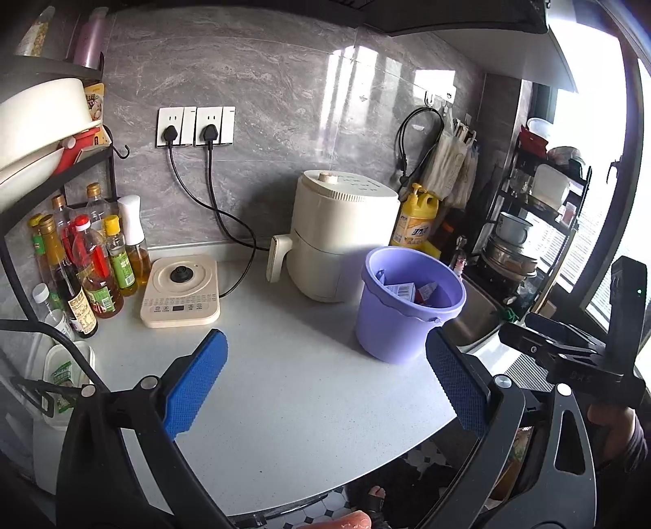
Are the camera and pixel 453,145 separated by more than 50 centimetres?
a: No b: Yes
b: Yes
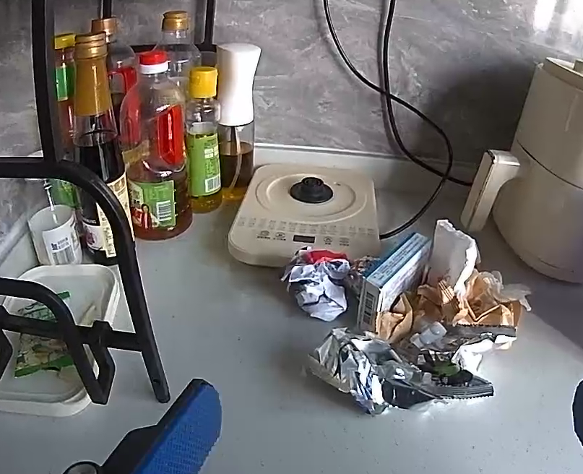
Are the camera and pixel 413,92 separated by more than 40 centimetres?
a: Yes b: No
a: Yes
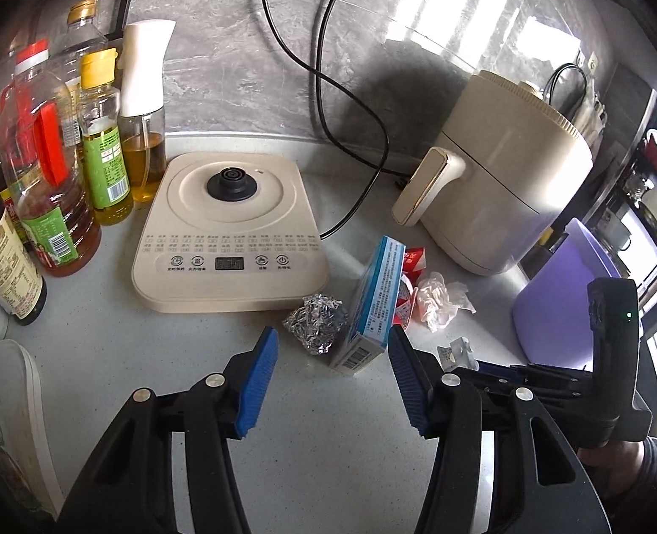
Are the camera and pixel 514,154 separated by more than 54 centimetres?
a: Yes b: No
b: No
